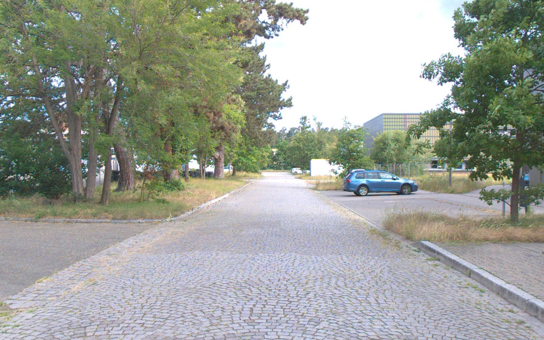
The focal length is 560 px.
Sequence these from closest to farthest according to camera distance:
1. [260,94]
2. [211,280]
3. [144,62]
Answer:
[211,280], [144,62], [260,94]

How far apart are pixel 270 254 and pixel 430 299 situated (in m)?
3.74

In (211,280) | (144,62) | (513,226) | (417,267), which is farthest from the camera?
(144,62)

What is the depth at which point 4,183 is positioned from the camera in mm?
20121

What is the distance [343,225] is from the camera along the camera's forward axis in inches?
632

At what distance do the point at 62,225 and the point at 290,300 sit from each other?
1133 cm

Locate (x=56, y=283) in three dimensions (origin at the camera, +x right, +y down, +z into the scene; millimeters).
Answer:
(-3154, 1582, 8227)

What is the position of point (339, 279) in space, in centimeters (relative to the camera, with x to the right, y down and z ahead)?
(97, 149, 807)

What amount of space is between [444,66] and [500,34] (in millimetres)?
1455

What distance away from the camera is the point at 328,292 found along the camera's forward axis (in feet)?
23.6

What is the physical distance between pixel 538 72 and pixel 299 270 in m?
7.95

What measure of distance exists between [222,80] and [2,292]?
12250 millimetres

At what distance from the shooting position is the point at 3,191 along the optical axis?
18795 millimetres

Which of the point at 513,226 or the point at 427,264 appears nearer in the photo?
the point at 427,264

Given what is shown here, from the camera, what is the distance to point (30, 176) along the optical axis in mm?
20002

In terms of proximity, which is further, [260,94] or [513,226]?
[260,94]

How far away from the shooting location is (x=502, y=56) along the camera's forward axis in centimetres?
1211

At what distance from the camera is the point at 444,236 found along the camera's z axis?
11.8 m

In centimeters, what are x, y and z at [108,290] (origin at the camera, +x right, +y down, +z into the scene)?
(-212, 149, 729)

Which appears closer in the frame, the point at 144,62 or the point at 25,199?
the point at 144,62

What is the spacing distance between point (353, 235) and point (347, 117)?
33027 millimetres

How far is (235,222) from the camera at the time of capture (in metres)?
16.8

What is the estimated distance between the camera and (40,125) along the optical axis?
22015 millimetres
